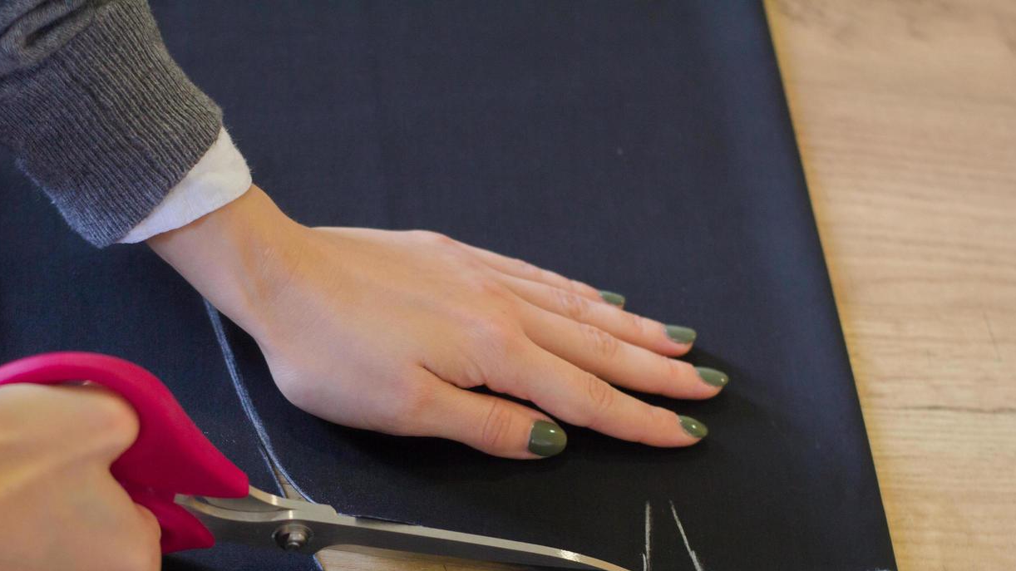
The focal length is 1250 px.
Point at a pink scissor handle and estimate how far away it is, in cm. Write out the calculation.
Position in the image: (153, 447)
Opposite edges: (41, 354), (212, 535)
Size in the image = sqrt((212 - 41)^2 + (535 - 354)^2) = 249 px
Real size: about 7.3 cm
Distance = focal length * real size / size in the image = 1250 * 7.3 / 249 = 36.6 cm
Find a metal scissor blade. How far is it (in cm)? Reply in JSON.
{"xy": [369, 531], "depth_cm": 40.7}
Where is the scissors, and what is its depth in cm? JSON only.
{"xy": [226, 494], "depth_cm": 38.9}
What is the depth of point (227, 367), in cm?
45.4
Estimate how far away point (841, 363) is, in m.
0.49
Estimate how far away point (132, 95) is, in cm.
40.4
